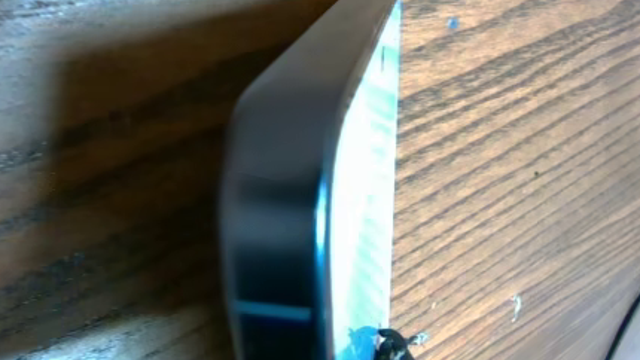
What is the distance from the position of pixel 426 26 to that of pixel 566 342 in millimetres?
234

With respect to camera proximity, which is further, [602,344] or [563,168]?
[602,344]

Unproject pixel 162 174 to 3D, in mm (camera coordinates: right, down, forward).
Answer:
(-27, -1, 83)

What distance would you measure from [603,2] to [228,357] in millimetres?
152

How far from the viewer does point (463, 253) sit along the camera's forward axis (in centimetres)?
15.6

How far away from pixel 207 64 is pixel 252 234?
0.145ft

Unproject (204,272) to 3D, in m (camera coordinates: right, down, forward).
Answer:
(-0.023, 0.019, 0.095)

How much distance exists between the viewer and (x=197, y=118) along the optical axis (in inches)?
3.27

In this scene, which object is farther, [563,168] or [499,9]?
[563,168]

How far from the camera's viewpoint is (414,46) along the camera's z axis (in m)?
0.11

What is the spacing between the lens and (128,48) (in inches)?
2.86

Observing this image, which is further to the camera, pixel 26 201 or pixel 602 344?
pixel 602 344

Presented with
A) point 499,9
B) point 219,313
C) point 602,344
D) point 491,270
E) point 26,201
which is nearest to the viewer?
point 26,201

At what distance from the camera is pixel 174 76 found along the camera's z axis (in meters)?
0.08

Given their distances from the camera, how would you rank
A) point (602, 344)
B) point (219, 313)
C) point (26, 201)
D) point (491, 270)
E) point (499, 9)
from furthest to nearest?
point (602, 344), point (491, 270), point (499, 9), point (219, 313), point (26, 201)

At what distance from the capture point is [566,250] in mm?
212

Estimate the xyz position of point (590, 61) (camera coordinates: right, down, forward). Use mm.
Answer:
(90, -39, 161)

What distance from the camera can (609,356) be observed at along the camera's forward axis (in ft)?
1.10

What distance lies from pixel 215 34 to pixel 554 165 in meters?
0.14

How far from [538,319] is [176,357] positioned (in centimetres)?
18.4

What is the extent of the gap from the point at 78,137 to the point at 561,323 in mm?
254

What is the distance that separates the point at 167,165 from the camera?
8.3 centimetres

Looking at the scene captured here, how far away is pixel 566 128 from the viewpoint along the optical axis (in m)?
0.17
